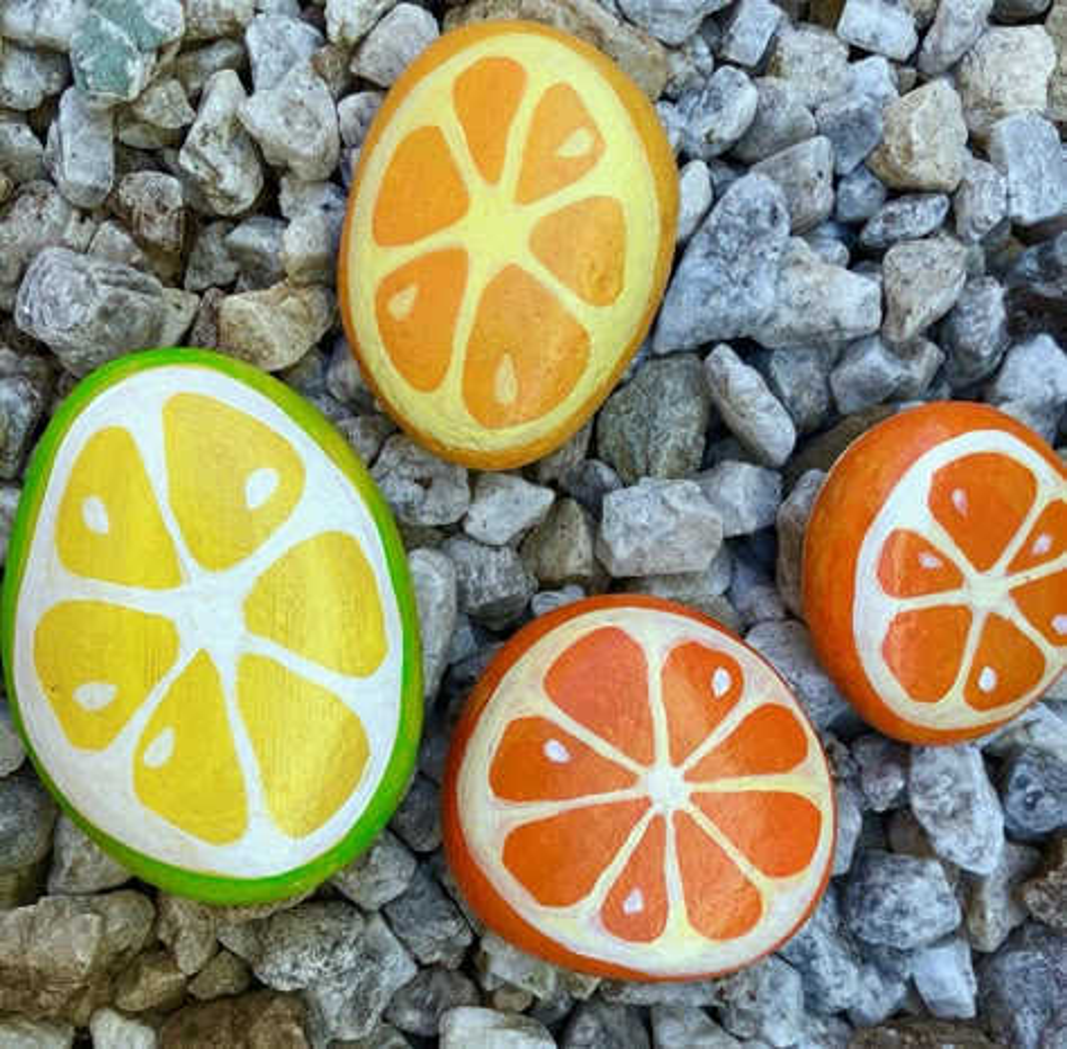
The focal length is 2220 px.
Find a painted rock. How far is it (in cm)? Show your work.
Position in the image: (505, 239)
Edge pixels: (469, 464), (541, 28)
Size in pixels = √((541 - 469)² + (464 - 28)²) = 442 px
Real size ≈ 8.1 cm
Distance = focal length × real size / size in pixels = 2220 × 8.1 / 442 = 40.7 cm
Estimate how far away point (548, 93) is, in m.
0.404
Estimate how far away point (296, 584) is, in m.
0.391
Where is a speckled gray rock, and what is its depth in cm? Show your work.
Position in the image: (728, 269)
Edge pixels: (683, 347), (775, 183)
Size in pixels = √((775 - 683)² + (347 - 183)²) = 188 px
Real size ≈ 3.7 cm
Distance = focal length × real size / size in pixels = 2220 × 3.7 / 188 = 43.7 cm
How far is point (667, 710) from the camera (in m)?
0.406
